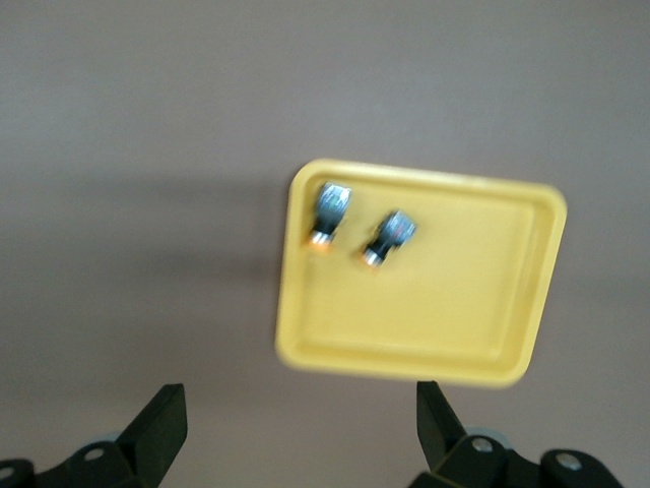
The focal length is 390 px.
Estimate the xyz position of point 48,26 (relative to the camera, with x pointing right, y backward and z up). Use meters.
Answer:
(-0.316, -0.442, 0.248)

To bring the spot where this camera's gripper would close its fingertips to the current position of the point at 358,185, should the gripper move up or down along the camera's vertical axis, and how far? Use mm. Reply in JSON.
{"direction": "up", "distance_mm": 134}

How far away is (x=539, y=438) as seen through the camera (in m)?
0.571

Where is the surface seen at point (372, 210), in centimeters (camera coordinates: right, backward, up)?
(5.6, -49.6, 4.4)

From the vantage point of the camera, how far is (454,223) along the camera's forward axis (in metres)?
0.501

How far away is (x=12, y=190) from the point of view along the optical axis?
0.480 meters

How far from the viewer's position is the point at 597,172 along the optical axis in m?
0.486

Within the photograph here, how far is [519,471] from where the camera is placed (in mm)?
100

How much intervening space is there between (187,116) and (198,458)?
18.71 inches

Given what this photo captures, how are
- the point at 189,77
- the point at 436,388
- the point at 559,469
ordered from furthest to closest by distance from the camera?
the point at 189,77 → the point at 436,388 → the point at 559,469

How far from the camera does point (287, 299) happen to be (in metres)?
0.493

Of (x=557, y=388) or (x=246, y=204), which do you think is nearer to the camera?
(x=246, y=204)

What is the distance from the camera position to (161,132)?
46.9 centimetres

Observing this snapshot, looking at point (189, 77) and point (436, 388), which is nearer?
point (436, 388)

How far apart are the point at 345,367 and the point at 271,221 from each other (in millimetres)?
213

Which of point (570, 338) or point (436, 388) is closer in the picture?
point (436, 388)

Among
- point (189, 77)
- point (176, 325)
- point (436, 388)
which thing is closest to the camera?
point (436, 388)

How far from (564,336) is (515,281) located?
0.359 feet

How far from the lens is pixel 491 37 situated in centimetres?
45.1

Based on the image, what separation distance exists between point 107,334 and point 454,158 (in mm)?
508

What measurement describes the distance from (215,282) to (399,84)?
334 millimetres

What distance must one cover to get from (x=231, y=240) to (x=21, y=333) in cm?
31.4

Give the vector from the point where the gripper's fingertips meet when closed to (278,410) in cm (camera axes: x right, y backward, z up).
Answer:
(-5.8, -39.0, -17.3)

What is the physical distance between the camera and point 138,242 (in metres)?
0.498

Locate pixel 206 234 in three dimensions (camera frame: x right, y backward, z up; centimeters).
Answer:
(-15.3, -49.8, 1.4)

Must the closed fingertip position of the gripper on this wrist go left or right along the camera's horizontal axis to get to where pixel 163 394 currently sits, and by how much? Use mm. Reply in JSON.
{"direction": "left", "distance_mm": 47}

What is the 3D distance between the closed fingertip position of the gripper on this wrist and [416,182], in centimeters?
35.8
